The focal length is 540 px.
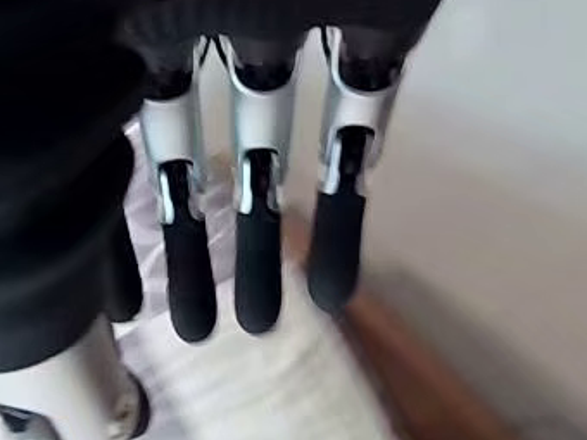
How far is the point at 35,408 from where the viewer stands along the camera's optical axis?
89mm

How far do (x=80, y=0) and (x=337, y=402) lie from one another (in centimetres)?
37.4

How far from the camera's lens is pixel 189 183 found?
6.12 inches

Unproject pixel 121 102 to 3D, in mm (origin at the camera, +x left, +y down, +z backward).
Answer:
(23, -15, -72)

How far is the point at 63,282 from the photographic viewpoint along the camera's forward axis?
75mm

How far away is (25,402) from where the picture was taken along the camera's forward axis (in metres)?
0.09

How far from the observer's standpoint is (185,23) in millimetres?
83

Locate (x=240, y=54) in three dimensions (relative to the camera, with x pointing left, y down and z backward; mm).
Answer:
(13, -38, -135)

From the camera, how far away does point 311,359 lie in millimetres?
405

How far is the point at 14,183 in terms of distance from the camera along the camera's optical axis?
0.06 m

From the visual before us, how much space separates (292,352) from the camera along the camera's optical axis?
40.5cm

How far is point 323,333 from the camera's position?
1.381 ft

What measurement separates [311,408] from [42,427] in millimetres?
319

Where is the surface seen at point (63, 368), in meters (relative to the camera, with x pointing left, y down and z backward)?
(0.039, 0.025, -0.087)
